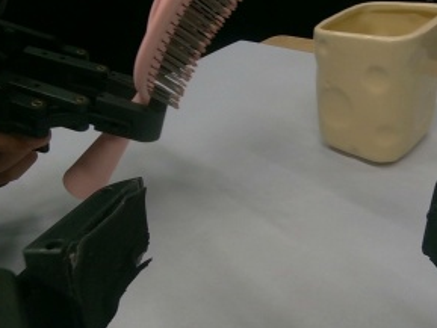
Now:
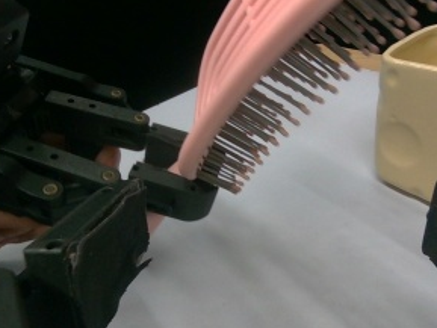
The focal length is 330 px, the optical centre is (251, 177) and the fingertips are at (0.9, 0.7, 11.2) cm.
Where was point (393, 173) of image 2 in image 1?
[335, 136]
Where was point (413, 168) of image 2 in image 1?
[349, 129]
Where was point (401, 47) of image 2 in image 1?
[332, 22]
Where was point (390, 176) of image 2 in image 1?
[333, 139]
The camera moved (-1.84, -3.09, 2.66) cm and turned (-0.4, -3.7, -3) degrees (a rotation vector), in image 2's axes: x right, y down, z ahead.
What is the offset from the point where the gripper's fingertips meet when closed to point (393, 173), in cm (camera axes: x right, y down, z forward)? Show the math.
Same point in image 1: (335, 136)
Lens distortion: small
With the camera's turn undone = (335, 136) rotated by (0.4, 3.7, 3) degrees = (360, 138)
Disparity in y = 138 − 173 = -35 px
Pixels from centre = 138 − 177 = -39 px
Depth = (focal length × move down − pixels from centre × move ahead) / disparity = (330 × (-3.09) − (-39) × 2.66) / (-35) = (-1019.7 − (-103.74)) / (-35) = -915.96 / (-35) = 26.2 cm
Right of the camera = (x − centre x) × depth / focal length = (393 − 251) × 26.2 / 330 = 11.3 cm
Down from the camera = (y − centre y) × depth / focal length = (173 − 177) × 26.2 / 330 = -0.3 cm
Offset = (right, down, depth) − fingertips = (11.3, -0.3, 26.2) − (0.9, 0.7, 11.2) = (10.4, -1.0, 15.0) cm
Is that point where the fingertips would close? no
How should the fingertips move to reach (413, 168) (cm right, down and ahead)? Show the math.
Same point in image 1: (349, 129)
Lens distortion: small
With the camera's turn undone = (349, 129) rotated by (0.4, 3.7, 3) degrees = (375, 131)
Disparity in x = 375 − 413 = -38 px
Pixels from centre = 375 − 251 = 124 px
Depth = (focal length × move right − pixels from centre × move ahead) / disparity = (330 × (-1.84) − 124 × 2.66) / (-38) = (-607.2 − 329.84) / (-38) = -937.04 / (-38) = 24.7 cm
Right of the camera = (x − centre x) × depth / focal length = (413 − 251) × 24.7 / 330 = 12.1 cm
Down from the camera = (y − centre y) × depth / focal length = (168 − 177) × 24.7 / 330 = -0.7 cm
Offset = (right, down, depth) − fingertips = (12.1, -0.7, 24.7) − (0.9, 0.7, 11.2) = (11.2, -1.4, 13.5) cm
Is that point where the fingertips would close? no
